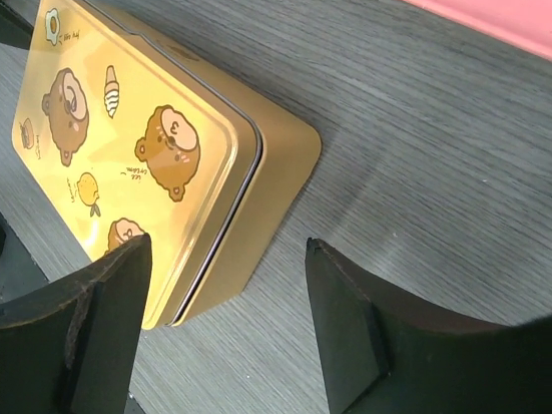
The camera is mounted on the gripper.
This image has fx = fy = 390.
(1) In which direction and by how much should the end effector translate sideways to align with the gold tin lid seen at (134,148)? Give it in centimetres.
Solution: Approximately 4.4cm to the left.
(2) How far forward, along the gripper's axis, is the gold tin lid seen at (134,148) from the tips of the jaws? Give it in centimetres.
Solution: Still 5.4cm.
